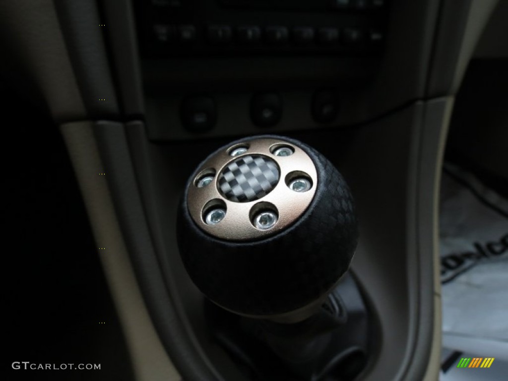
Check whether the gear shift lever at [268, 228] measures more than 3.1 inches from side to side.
No.

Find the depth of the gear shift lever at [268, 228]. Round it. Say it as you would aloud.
Six inches.

